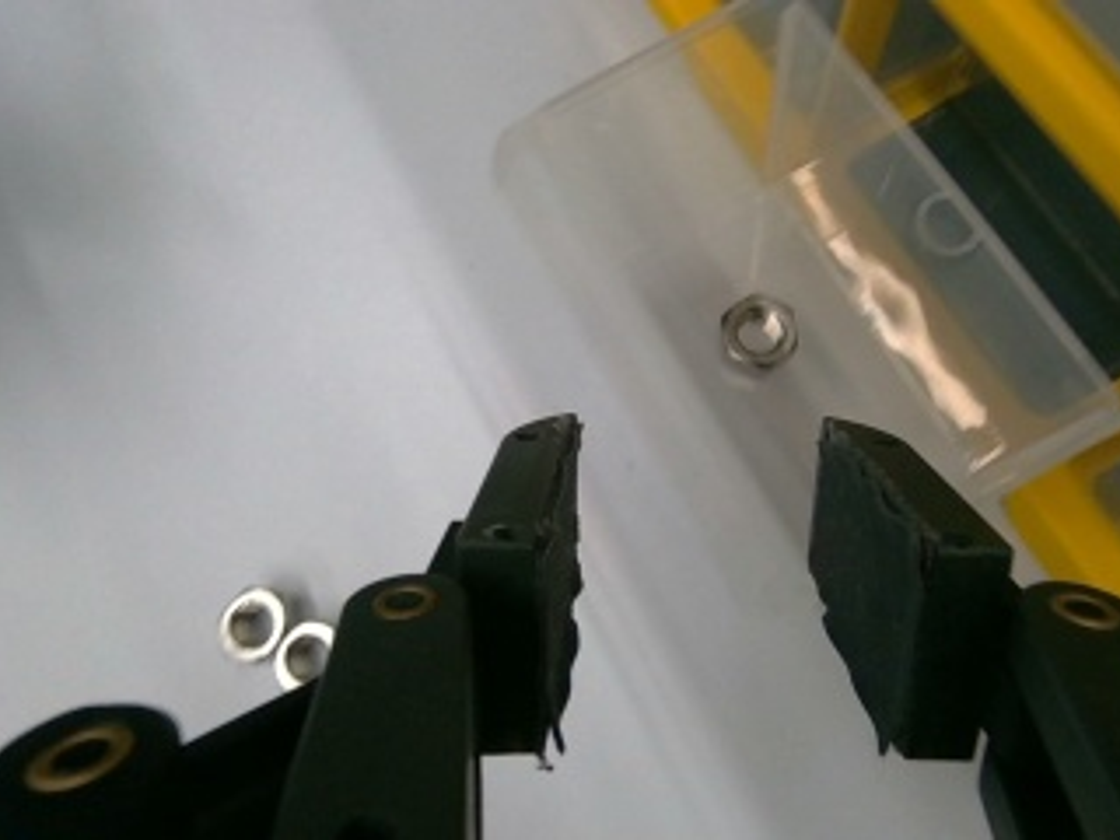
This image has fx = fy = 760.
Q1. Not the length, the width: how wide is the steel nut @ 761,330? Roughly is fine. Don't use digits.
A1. Twenty-four millimetres

